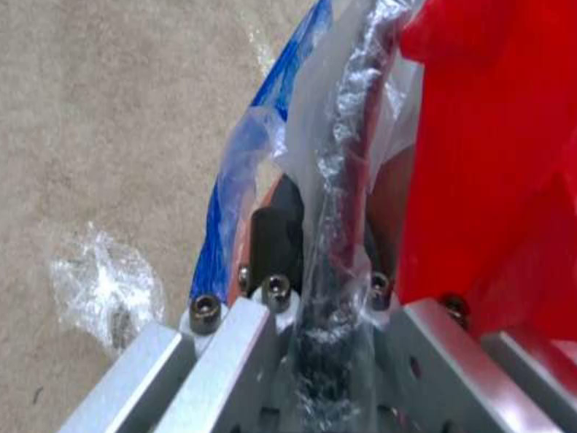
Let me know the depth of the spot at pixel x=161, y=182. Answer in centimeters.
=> 51.4cm.
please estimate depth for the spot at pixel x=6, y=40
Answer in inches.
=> 18.8in.
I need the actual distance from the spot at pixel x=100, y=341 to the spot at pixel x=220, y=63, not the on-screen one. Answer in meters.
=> 0.405m.
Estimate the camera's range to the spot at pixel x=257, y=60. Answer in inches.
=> 26.5in.
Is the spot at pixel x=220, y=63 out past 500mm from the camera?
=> Yes.
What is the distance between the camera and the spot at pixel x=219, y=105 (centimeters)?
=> 60.4cm.
